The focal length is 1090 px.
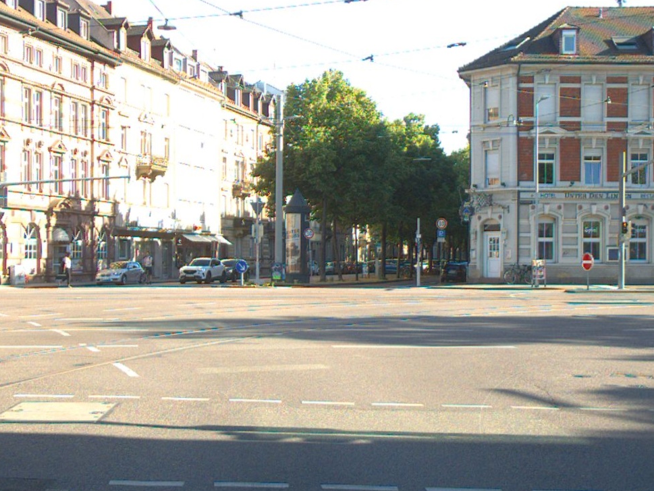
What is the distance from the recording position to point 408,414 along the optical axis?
10.1 metres

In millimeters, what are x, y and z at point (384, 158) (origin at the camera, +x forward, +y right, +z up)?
(69798, 3659, 5292)

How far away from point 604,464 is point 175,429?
3.38 meters

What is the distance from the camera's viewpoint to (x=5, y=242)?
61.9 metres

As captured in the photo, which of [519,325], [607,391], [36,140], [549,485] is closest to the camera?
[549,485]

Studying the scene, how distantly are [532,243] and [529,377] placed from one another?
46.0 meters

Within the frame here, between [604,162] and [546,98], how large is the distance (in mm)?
4471

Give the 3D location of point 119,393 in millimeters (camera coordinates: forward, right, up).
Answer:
(10755, -2069, -1400)

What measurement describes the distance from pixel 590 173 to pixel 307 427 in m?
52.5

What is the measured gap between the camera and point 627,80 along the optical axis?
58.7 m

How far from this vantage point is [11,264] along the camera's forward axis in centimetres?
6217

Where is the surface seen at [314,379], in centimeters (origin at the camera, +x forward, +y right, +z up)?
(1251, -15, -147)

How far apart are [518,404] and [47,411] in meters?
4.58

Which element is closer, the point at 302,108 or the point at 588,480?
the point at 588,480

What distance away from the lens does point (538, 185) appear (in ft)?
191

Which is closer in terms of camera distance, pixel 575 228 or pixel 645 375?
pixel 645 375

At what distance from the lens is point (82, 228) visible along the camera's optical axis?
7187 cm

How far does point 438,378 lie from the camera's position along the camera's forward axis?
12.9 metres

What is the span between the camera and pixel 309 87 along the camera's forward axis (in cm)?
6850

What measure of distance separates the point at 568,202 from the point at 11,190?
3118cm

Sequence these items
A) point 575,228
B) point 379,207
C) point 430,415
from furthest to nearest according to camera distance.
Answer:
point 379,207
point 575,228
point 430,415

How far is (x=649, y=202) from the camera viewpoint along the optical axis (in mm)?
58605

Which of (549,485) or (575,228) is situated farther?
(575,228)
